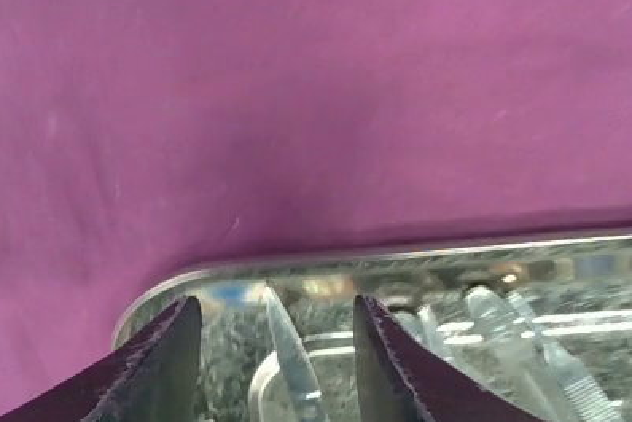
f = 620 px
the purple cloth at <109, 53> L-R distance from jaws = Left: 40 millimetres
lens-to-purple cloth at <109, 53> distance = 148 millimetres
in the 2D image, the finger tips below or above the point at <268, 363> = Above
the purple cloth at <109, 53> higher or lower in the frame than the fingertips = Higher
